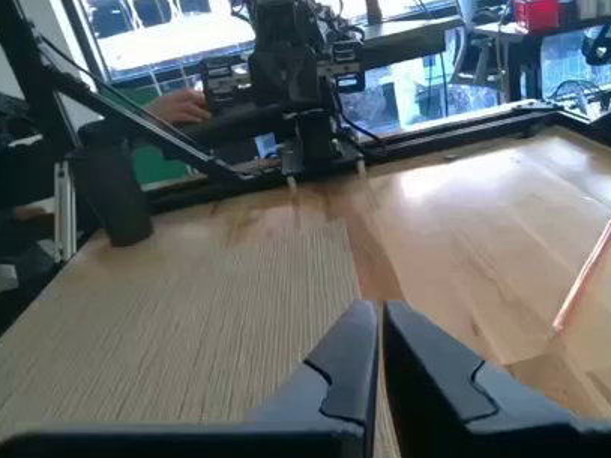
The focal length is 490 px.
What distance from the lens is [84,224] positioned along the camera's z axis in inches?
29.66

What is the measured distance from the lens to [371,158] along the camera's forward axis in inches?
29.50

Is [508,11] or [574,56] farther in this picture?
[574,56]

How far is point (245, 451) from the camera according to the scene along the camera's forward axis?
3.4 centimetres

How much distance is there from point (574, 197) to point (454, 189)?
14.0 cm

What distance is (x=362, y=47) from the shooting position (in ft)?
1.828

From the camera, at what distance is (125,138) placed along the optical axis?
26.03 inches

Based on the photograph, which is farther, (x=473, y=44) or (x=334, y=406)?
(x=473, y=44)

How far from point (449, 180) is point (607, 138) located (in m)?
0.214

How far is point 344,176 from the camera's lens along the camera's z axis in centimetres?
73.0

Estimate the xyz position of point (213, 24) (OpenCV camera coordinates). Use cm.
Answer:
(-62.5, -141.0, 341.3)

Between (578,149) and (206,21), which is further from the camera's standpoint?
(206,21)

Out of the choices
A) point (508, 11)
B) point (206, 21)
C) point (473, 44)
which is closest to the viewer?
point (508, 11)

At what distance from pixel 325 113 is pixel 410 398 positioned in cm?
67.2

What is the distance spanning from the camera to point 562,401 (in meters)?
0.271

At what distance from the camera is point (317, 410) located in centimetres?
6.0

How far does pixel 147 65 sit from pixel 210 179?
300.1 cm

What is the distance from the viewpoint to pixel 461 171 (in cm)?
64.1

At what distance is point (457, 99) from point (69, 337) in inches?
127.40

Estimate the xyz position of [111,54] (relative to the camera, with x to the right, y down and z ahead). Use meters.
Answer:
(-1.316, -1.190, 3.413)

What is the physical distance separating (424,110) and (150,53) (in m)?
1.938

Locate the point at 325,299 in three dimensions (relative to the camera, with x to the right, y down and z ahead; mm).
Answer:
(18, 63, 433)

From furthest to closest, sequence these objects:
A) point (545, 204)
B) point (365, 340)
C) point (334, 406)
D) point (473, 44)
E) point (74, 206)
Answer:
point (473, 44)
point (74, 206)
point (545, 204)
point (365, 340)
point (334, 406)
